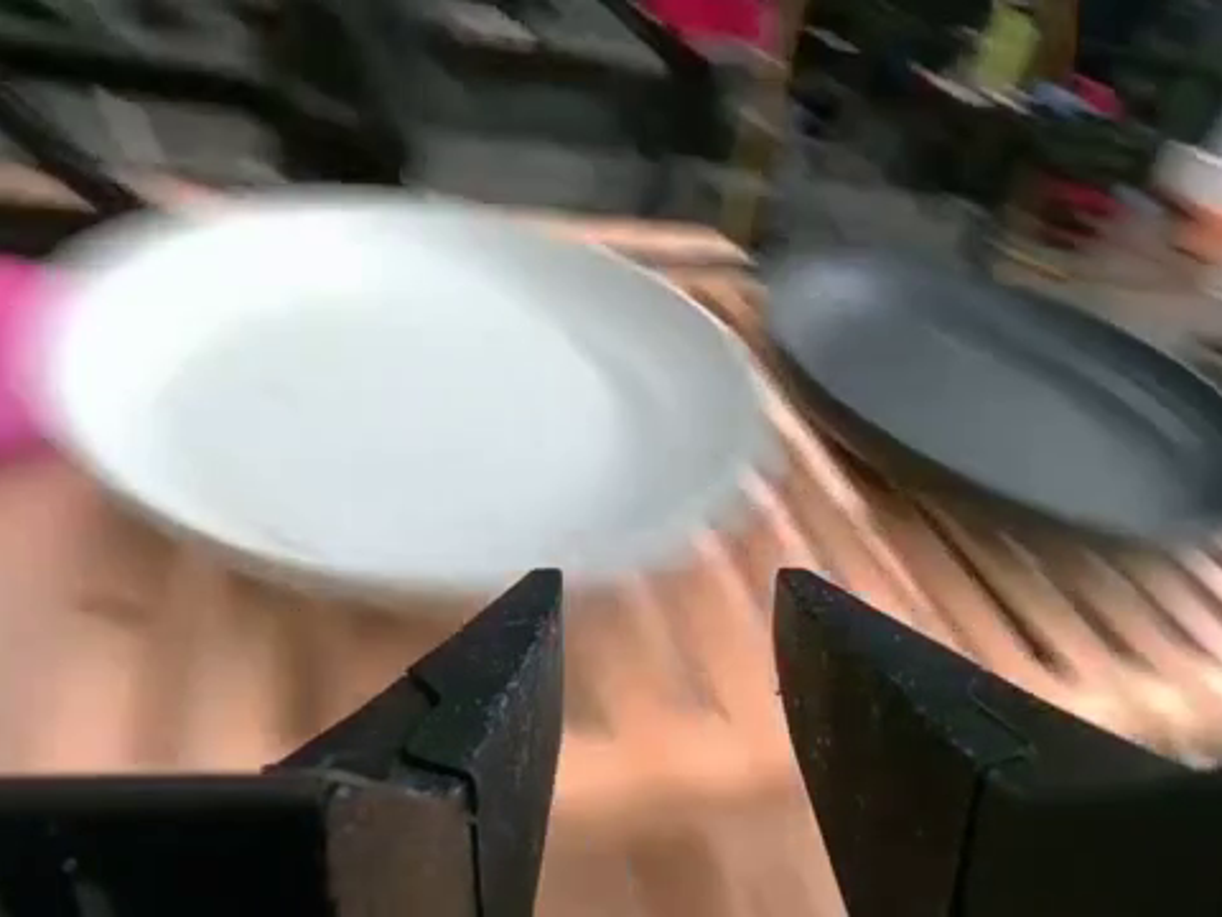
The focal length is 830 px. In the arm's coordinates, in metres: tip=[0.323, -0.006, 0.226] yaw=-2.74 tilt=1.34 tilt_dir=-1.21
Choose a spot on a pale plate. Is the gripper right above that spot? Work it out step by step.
Pale plate: pixel (390, 390)
Where the gripper would land: (581, 891)
Gap right in the picture ≈ -0.066 m
Gap up in the picture ≈ 0.140 m
Picture right, in the arm's axes = (cos(yaw), sin(yaw)) = (cos(-2.74), sin(-2.74)) = (-0.920, -0.391)
Picture up, in the arm's axes = (-sin(yaw), cos(yaw)) = (0.391, -0.920)
Move = gap right × picture right + gap up × picture up = -0.066 × (-0.920, -0.391) + 0.140 × (0.391, -0.920) = (0.115, -0.103) m
Target = tip + move = (0.323, -0.006) + (0.115, -0.103) = (0.438, -0.109) m
Distance to move = √(0.115² + (-0.103)²) = 0.154 m
Lined up (within 0.02 m)? 0.154 ≥ 0.02, so no
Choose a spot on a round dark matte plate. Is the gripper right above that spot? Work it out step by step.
Round dark matte plate: pixel (978, 385)
Where the gripper would land: (581, 891)
Gap right in the picture ≈ 0.152 m
Gap up in the picture ≈ 0.209 m
Picture right, in the arm's axes = (cos(yaw), sin(yaw)) = (cos(-2.74), sin(-2.74)) = (-0.920, -0.391)
Picture up, in the arm's axes = (-sin(yaw), cos(yaw)) = (0.391, -0.920)
Move = gap right × picture right + gap up × picture up = 0.152 × (-0.920, -0.391) + 0.209 × (0.391, -0.920) = (-0.058, -0.252) m
Target = tip + move = (0.323, -0.006) + (-0.058, -0.252) = (0.265, -0.258) m
Distance to move = √((-0.058)² + (-0.252)²) = 0.259 m
Lined up (within 0.02 m)? 0.259 ≥ 0.02, so no
